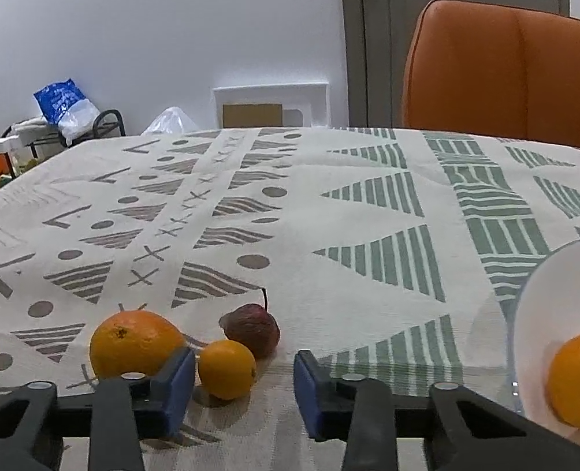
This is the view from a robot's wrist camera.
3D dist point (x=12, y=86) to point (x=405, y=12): 1.877m
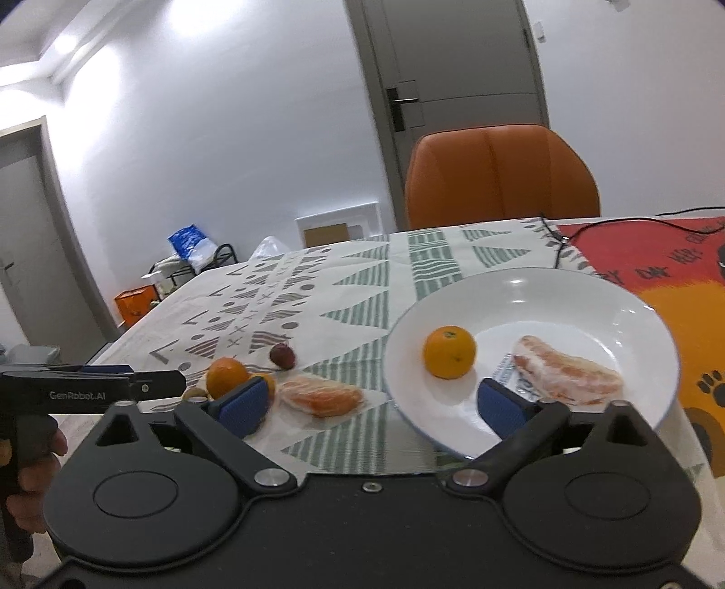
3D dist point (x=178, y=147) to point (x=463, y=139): 1.773m
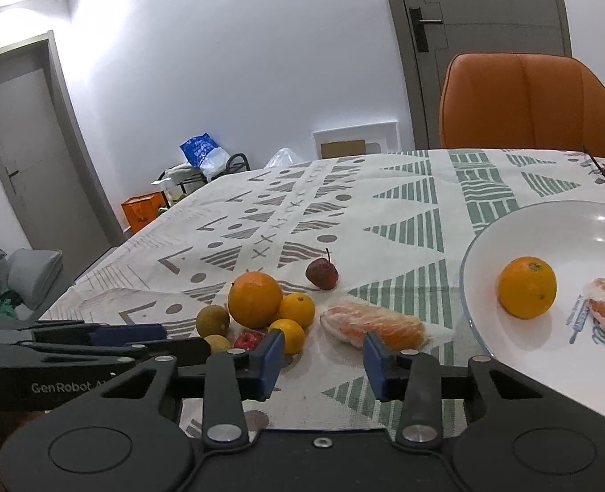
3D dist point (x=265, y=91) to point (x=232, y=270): 1.669m
